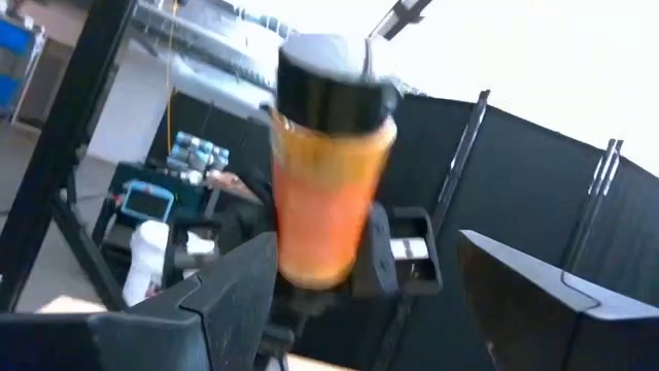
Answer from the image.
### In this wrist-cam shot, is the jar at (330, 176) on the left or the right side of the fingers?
left

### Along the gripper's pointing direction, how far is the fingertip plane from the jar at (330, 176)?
1.6 in

